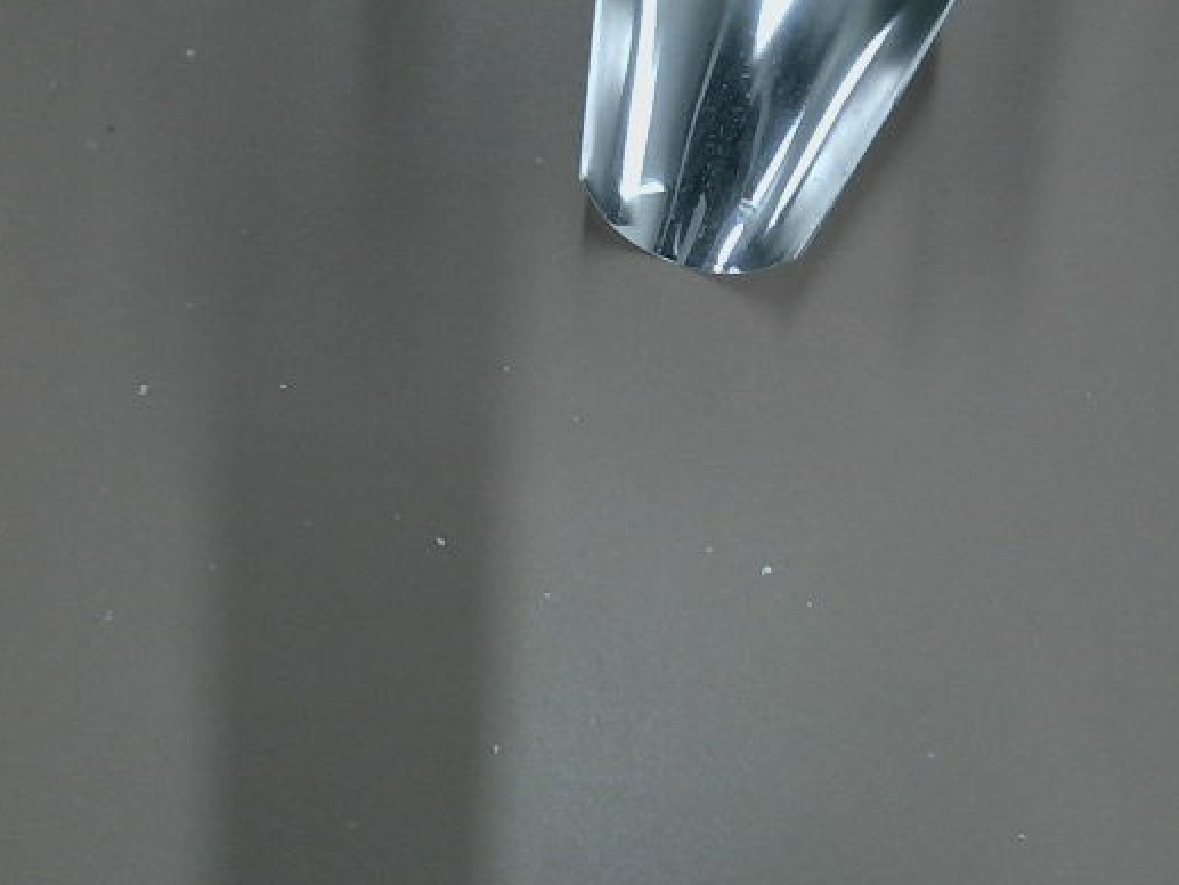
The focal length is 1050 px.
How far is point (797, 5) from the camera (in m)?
0.290
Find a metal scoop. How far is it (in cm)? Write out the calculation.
Position in the image: (769, 12)
Opposite edges: (590, 55), (909, 83)
Apparent span = sqrt((909 - 590)^2 + (83 - 55)^2) = 320 px
Physical span ≈ 9.0 cm
Depth = focal length * physical span / apparent span = 1050 * 9.0 / 320 = 29.5 cm
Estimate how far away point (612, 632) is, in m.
0.333
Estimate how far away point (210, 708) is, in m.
0.335
